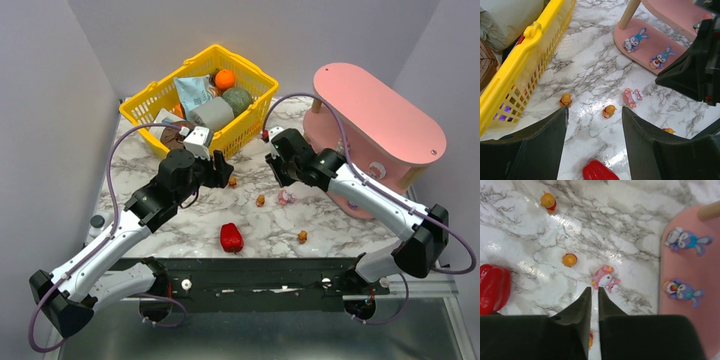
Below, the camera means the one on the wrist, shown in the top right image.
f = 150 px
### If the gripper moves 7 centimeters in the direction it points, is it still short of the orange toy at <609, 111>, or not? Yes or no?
Yes

